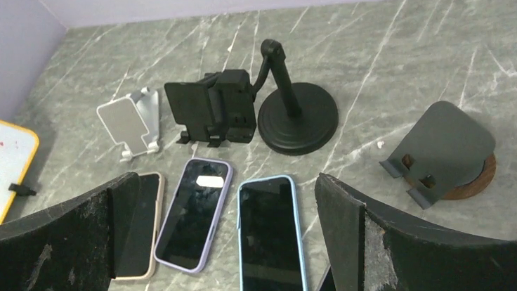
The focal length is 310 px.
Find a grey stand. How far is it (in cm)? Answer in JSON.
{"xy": [442, 147], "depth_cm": 29.5}
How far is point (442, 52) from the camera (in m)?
0.405
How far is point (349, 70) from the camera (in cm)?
44.2
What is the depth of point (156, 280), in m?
0.400
